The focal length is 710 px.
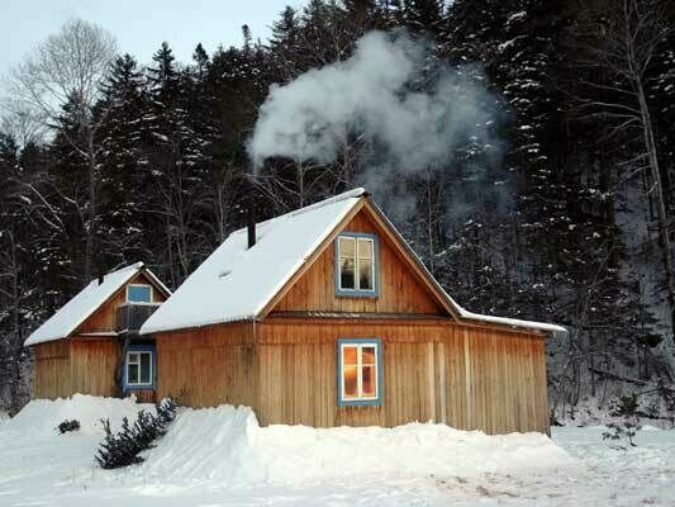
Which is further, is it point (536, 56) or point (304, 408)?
point (536, 56)

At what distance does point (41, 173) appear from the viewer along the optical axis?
3577 cm

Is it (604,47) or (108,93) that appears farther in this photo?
(108,93)

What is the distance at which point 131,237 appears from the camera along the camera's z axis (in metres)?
38.0

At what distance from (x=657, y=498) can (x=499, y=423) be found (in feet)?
26.0

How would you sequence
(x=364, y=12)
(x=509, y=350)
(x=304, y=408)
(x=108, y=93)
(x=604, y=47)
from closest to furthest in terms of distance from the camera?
1. (x=304, y=408)
2. (x=509, y=350)
3. (x=604, y=47)
4. (x=364, y=12)
5. (x=108, y=93)

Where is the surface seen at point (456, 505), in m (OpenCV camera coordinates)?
(1.93, 4.08, 11.63)

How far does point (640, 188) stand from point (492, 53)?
11.2m

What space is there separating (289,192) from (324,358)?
17524mm

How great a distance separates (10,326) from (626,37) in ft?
128

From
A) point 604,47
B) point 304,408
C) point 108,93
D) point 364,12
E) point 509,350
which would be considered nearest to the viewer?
point 304,408

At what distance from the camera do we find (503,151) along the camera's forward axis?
36444 millimetres

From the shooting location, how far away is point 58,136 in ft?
121

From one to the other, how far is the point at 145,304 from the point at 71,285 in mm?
12684

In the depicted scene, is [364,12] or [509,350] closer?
[509,350]

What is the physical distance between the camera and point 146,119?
41343 millimetres

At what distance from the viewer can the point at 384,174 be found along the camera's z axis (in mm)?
38751

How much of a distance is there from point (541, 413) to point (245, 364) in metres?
8.91

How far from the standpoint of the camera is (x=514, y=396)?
64.9ft

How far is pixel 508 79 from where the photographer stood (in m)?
36.4

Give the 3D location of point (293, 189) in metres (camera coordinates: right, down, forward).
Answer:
(-2.19, -3.15, 35.20)

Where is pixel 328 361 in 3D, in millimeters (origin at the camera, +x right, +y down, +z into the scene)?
(-216, 2627, 17342)

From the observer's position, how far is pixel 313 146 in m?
30.5
